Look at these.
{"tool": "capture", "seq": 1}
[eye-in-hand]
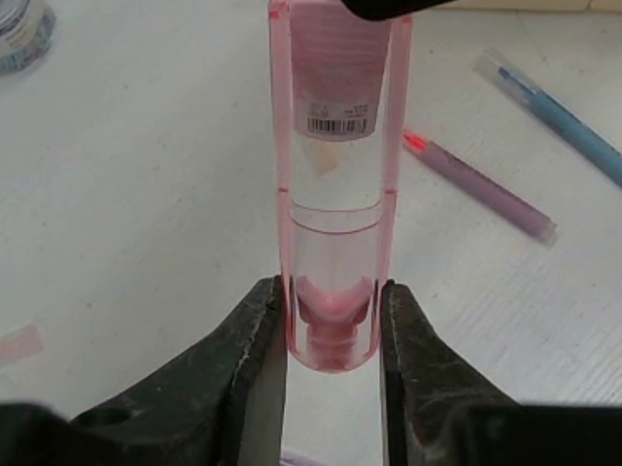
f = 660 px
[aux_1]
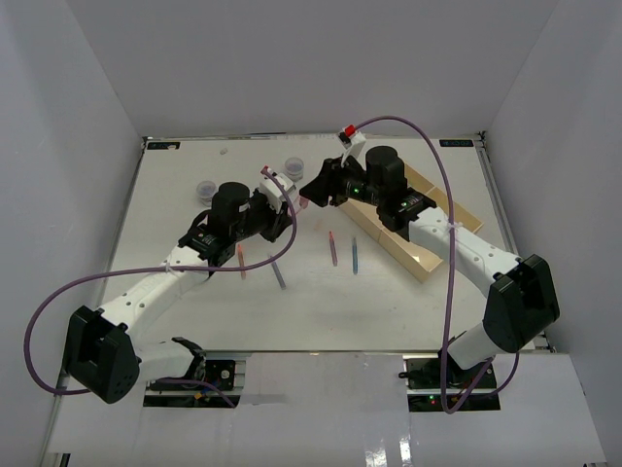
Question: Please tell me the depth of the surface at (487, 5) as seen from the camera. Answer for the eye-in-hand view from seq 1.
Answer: 37.2 cm

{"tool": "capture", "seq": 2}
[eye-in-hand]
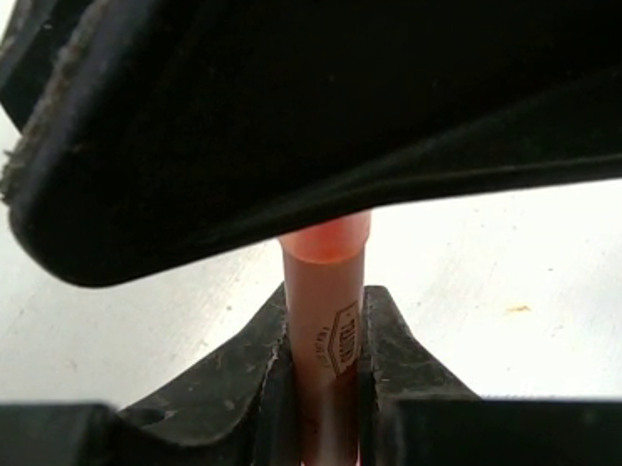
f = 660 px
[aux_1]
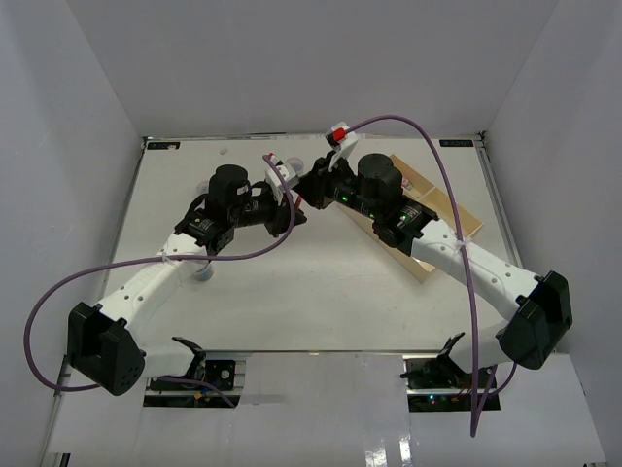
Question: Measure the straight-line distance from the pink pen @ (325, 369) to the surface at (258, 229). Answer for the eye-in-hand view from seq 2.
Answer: 4.1 cm

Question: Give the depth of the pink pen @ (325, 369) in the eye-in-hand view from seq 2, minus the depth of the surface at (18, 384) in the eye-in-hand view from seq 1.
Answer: -23.8 cm

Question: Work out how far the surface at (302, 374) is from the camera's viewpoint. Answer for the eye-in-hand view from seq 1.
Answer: 33.3 cm

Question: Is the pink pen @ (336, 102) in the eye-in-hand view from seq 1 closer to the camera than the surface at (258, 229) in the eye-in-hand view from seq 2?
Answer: No

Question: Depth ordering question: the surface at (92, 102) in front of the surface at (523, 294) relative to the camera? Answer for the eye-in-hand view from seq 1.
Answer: No

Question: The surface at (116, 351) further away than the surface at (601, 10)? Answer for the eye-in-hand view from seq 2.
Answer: Yes

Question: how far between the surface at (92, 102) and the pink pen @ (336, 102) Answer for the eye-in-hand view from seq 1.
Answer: 29.9 cm

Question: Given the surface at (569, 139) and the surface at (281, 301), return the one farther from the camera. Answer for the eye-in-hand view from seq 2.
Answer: The surface at (281, 301)

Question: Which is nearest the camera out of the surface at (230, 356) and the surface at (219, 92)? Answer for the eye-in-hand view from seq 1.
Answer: The surface at (230, 356)

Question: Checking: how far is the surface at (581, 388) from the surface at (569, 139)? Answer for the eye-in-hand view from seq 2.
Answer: 34.3 cm

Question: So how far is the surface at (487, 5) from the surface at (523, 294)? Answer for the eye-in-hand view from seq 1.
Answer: 16.9 cm

